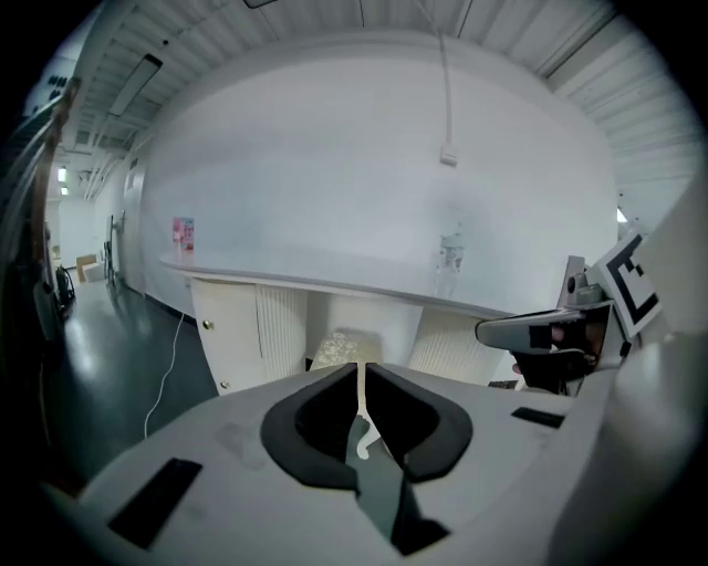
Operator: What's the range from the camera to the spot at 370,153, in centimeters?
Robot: 69.4
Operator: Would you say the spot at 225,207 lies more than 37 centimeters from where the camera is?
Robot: Yes
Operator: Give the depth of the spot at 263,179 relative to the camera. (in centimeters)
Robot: 76.1
